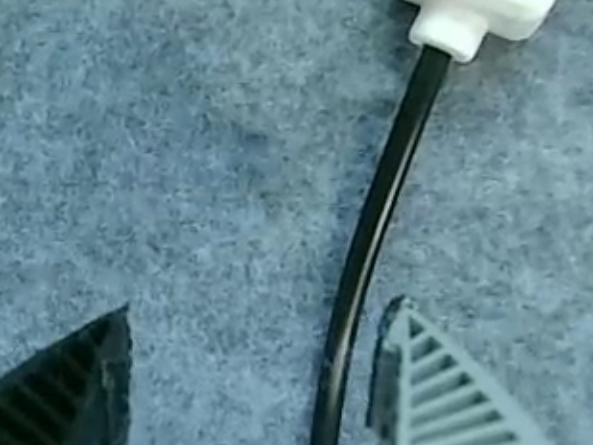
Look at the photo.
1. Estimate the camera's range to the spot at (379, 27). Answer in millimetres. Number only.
192
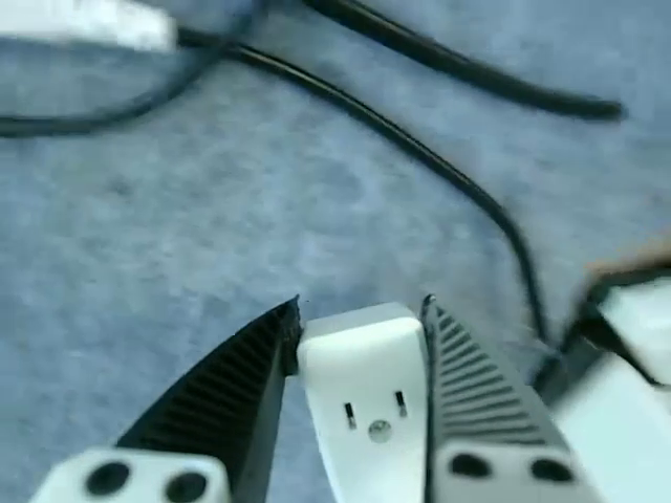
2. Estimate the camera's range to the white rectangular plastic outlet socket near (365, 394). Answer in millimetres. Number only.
121
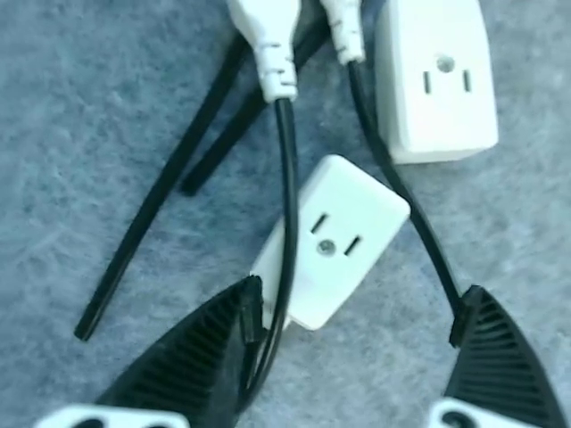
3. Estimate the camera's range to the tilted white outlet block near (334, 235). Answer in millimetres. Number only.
132
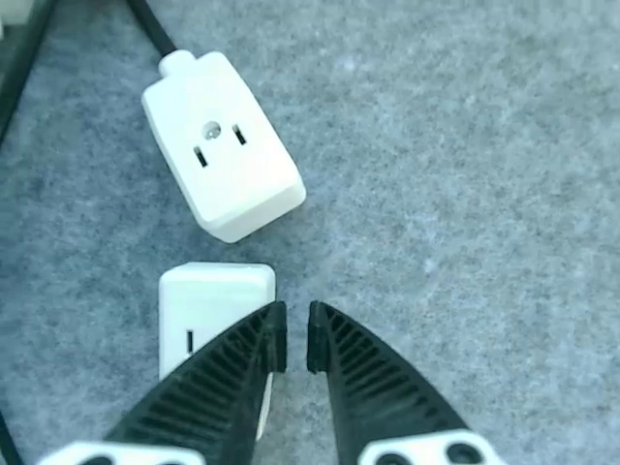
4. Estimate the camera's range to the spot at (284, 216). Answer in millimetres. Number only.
145
